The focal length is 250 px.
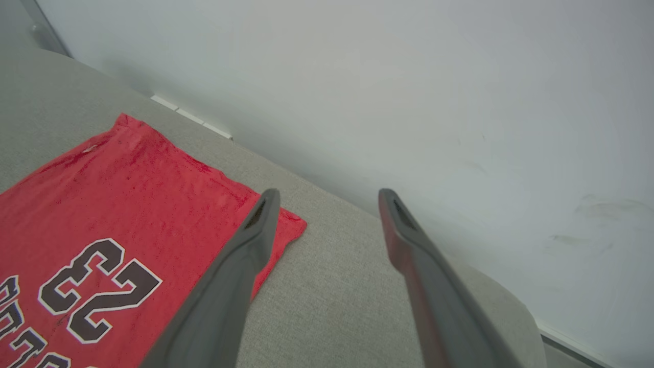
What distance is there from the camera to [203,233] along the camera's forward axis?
0.31 metres

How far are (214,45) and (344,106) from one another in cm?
26.7

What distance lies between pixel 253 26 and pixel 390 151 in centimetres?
30.4

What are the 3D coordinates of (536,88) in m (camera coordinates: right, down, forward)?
(0.249, -0.109, 0.283)

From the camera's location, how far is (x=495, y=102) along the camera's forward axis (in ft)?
1.03

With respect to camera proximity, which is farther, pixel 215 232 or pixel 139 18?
pixel 139 18

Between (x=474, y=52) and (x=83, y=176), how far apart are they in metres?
0.52

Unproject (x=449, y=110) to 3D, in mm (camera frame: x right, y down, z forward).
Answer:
(175, -99, 348)

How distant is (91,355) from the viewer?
0.723 feet

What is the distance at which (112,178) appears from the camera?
32.5 cm

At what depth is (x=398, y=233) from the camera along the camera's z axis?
8.1 cm

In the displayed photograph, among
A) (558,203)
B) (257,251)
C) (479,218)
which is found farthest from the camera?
(479,218)

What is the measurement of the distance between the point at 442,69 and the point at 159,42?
553 mm

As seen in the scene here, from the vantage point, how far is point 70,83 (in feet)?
1.37

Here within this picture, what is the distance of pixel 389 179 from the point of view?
49.0 centimetres

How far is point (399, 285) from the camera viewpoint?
0.33 meters

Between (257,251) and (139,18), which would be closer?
(257,251)

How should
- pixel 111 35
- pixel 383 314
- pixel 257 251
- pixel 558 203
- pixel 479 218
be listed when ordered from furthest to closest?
pixel 111 35
pixel 479 218
pixel 558 203
pixel 383 314
pixel 257 251

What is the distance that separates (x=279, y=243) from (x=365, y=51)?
0.28 metres

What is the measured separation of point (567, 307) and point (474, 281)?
14.75 inches

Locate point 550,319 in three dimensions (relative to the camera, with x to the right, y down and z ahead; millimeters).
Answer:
(551, 338, 579)

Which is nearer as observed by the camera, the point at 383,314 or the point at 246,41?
the point at 383,314

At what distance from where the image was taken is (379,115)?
403 millimetres
